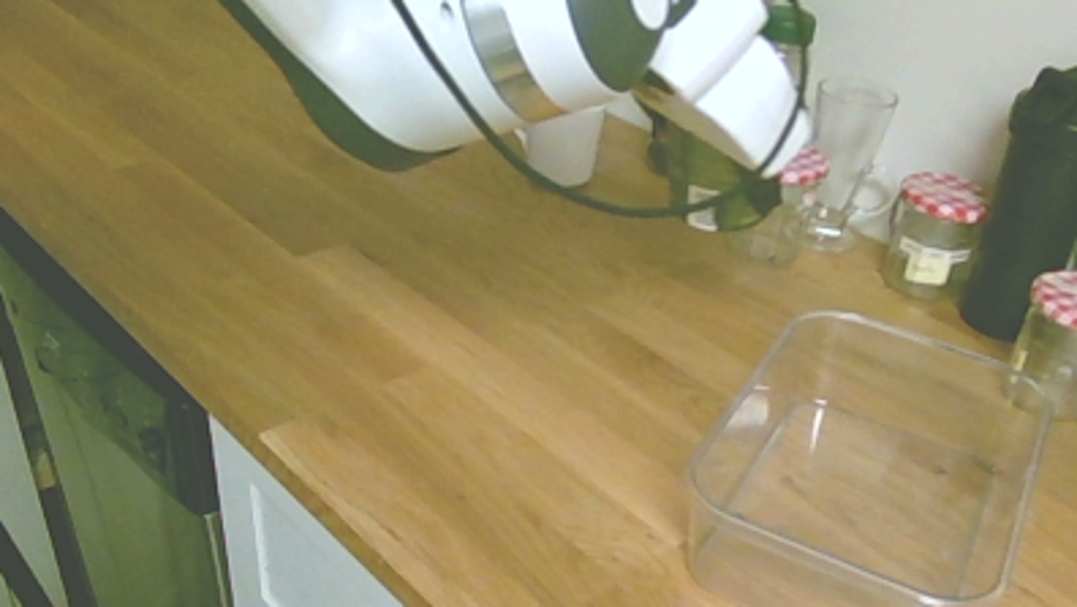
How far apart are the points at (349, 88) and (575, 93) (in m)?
0.10
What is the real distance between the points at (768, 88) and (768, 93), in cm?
0.3
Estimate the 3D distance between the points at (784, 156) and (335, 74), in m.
0.25
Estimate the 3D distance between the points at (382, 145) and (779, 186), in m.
0.30
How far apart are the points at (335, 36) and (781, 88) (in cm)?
23.4
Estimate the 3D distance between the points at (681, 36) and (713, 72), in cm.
2.4
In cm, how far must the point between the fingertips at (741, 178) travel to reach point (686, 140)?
4.6
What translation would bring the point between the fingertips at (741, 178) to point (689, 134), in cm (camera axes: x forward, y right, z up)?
-0.4, -3.6, 2.9
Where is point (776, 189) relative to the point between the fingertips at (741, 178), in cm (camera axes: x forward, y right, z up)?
-4.2, 1.6, -1.7
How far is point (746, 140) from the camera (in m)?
0.57
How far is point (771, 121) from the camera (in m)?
0.57
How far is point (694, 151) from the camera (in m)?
0.75
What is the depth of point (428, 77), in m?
0.47
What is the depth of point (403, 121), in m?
0.49
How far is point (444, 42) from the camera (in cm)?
46.2
